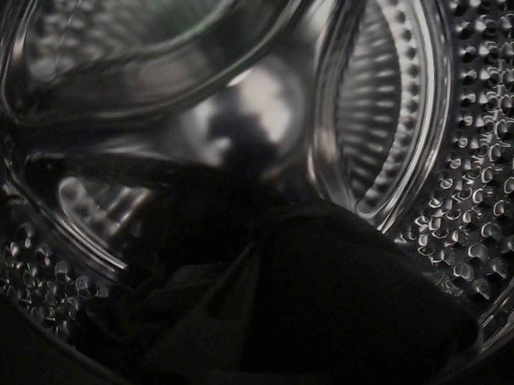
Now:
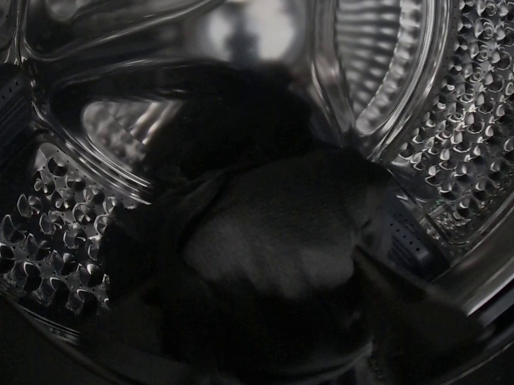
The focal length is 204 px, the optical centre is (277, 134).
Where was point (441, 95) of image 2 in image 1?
[445, 172]
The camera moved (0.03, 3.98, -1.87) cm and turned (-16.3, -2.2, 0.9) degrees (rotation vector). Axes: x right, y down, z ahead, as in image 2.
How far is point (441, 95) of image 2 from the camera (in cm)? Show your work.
Match in image 1: (445, 172)
Lens distortion: too large to triangulate
Depth ≈ 22.2 cm
